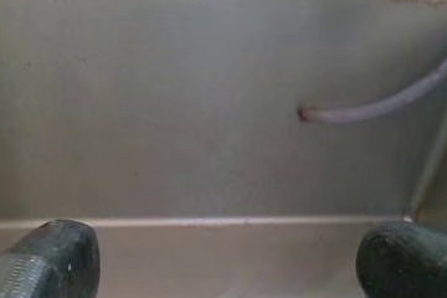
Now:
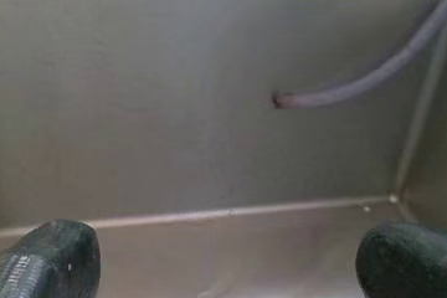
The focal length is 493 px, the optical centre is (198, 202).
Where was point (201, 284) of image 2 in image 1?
[213, 291]
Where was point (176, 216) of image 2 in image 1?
[192, 221]
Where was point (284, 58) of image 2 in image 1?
[314, 73]
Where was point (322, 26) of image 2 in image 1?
[354, 44]
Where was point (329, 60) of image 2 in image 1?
[358, 78]
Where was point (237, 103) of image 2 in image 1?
[263, 113]
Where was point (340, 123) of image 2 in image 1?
[363, 141]
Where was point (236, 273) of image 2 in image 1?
[248, 282]
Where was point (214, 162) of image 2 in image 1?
[234, 169]
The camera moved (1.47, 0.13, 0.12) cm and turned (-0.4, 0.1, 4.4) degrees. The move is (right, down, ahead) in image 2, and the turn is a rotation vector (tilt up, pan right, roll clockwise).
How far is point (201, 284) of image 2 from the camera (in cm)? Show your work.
Match in image 1: (213, 291)
Lens distortion: small
Corrected for the turn = (213, 291) rotated by (0.4, -0.1, -4.4) degrees = (219, 286)
Disparity in x = 219 - 201 = 18 px
Pixels from centre = 219 - 198 = 21 px
Depth = (focal length × move right - pixels from centre × move ahead) / disparity = (493 × 1.47 - 21 × 0.12) / 18 = (724.71 - 2.52) / 18 = 722.19 / 18 = 40.1 cm
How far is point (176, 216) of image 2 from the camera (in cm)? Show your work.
Match in image 1: (192, 221)
Lens distortion: small
Corrected for the turn = (192, 221) rotated by (0.4, -0.1, -4.4) degrees = (192, 218)
Disparity in x = 192 - 176 = 16 px
Pixels from centre = 192 - 198 = -6 px
Depth = (focal length × move right - pixels from centre × move ahead) / disparity = (493 × 1.47 - (-6) × 0.12) / 16 = (724.71 - (-0.72)) / 16 = 725.43 / 16 = 45.3 cm
